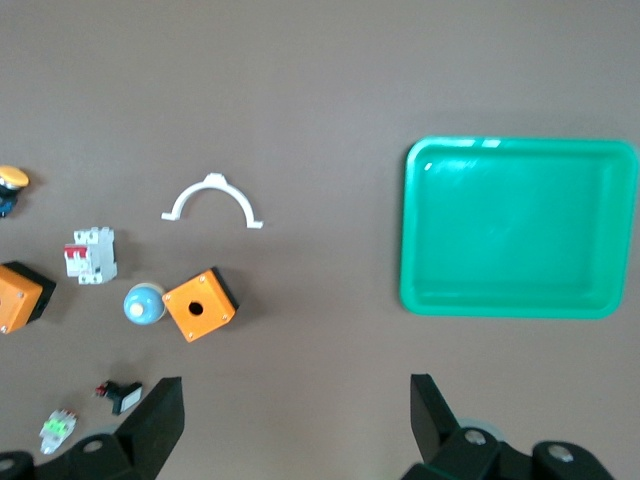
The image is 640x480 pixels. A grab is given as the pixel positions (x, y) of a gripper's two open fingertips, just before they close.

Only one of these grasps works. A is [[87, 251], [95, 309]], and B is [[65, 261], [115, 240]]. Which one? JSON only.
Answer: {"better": "B", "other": "finger_hits_object"}

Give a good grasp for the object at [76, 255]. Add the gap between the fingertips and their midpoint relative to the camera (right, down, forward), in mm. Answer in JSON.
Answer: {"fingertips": [[85, 226], [94, 285]], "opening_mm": 88, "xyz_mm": [-346, 22, 571]}

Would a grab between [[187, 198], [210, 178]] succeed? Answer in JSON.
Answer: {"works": false, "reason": "too_narrow"}

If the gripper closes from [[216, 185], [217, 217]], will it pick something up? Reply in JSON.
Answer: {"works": false, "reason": "finger_hits_object"}

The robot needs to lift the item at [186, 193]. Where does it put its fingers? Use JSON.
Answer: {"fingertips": [[214, 193], [215, 167]]}

